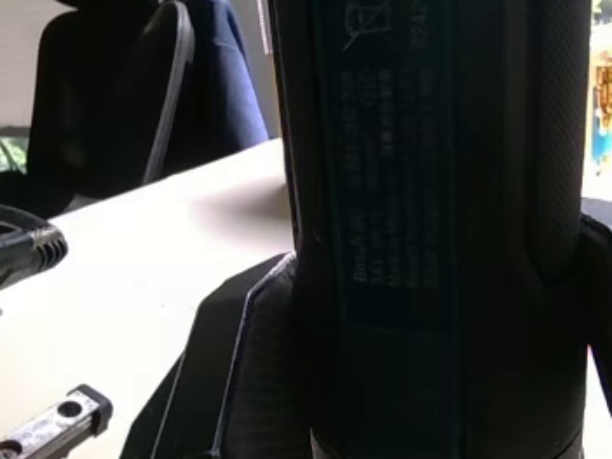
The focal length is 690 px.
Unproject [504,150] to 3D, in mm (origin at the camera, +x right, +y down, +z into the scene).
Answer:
(20, -8, 67)

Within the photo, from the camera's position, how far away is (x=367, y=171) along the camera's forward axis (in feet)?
0.225

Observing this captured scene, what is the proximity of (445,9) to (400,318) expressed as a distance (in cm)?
3.2

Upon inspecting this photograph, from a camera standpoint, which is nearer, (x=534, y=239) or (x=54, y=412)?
(x=534, y=239)

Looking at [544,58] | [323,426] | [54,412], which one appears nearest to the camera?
[544,58]

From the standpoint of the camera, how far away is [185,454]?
6.2 cm

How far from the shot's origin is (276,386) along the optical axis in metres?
0.080

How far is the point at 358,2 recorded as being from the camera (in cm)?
6.4

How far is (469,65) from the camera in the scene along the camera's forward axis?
0.063 metres

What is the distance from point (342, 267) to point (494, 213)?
0.056 ft

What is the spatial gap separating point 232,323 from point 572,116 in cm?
4.3

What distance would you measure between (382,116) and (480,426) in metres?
0.037

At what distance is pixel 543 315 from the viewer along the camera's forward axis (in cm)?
7.3

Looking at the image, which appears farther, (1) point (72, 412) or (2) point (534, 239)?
(1) point (72, 412)

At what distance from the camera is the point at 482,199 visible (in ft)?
0.222

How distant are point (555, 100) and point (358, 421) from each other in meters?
0.042

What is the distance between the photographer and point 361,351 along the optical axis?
0.251 ft

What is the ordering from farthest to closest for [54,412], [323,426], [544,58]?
[54,412] > [323,426] > [544,58]

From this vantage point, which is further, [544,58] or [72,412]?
[72,412]

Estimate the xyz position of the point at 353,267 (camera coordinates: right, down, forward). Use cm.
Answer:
(0.5, 0.4, 7.3)

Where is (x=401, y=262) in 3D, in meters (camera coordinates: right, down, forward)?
(0.010, 0.003, 0.070)

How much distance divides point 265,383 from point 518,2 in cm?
4.8

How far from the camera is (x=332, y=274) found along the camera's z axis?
0.246ft
